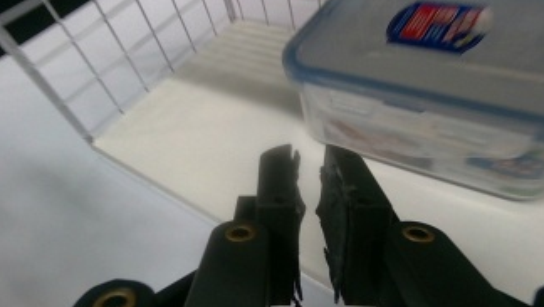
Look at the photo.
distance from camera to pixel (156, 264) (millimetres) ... 181
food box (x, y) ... (454, 78)
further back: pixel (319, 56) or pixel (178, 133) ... pixel (178, 133)
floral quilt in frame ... NO
